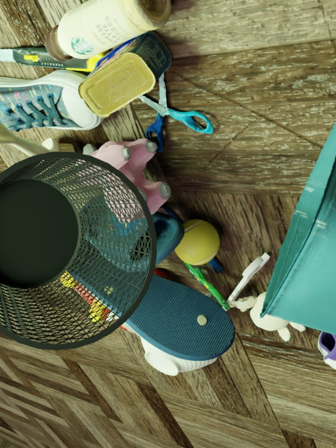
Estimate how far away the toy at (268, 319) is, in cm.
85.8
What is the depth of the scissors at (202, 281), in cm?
87.5
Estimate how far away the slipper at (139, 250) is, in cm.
83.1
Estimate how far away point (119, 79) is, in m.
0.615
